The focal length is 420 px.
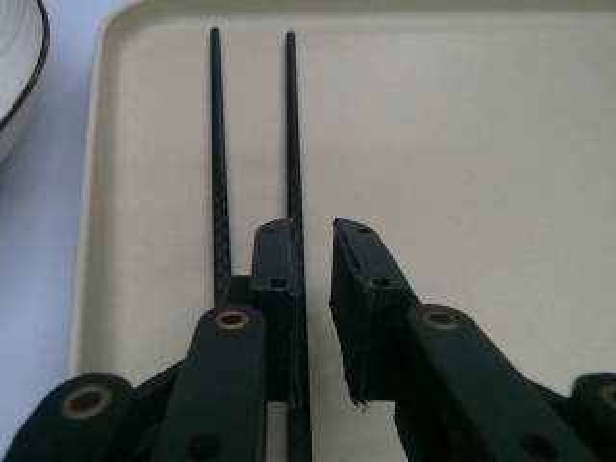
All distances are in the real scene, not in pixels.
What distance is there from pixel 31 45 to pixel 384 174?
13.0cm

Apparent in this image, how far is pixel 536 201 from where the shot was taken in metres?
0.158

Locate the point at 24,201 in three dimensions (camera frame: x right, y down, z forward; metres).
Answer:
(-0.090, -0.009, 0.124)

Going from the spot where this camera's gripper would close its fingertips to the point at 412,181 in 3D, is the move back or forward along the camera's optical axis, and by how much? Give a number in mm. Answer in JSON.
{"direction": "forward", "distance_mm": 40}

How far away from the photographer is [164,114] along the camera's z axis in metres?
0.153

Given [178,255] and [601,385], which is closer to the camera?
[601,385]

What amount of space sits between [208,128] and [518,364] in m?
0.125

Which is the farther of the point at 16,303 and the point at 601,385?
the point at 16,303

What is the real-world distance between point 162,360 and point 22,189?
0.249ft

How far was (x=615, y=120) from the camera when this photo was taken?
0.636ft

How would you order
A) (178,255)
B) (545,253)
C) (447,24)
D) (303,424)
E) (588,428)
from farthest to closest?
1. (447,24)
2. (545,253)
3. (178,255)
4. (303,424)
5. (588,428)

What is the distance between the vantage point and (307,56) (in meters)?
0.187

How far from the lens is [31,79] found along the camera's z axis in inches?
4.37

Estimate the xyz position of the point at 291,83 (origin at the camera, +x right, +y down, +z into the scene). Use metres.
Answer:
(-0.007, -0.061, 0.173)

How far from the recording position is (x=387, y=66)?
19.2 cm

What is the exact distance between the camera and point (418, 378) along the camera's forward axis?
0.214ft

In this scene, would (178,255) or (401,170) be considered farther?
(401,170)

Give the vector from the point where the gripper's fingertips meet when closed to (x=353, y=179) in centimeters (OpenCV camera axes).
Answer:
(1.7, -2.6, 3.6)

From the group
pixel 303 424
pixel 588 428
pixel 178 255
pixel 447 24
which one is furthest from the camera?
pixel 447 24

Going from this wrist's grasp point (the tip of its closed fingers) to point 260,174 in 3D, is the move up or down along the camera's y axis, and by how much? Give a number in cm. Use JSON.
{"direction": "up", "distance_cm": 2.7}

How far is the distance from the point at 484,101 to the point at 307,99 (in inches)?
3.08

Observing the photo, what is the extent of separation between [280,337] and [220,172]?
8.0 centimetres

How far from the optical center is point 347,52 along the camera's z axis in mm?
194

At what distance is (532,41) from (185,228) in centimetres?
20.3

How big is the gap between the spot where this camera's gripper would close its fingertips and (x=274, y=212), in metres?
0.028

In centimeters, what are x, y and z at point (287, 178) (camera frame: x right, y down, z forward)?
(-0.7, -1.8, 14.5)

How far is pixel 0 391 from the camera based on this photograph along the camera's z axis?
0.309 feet
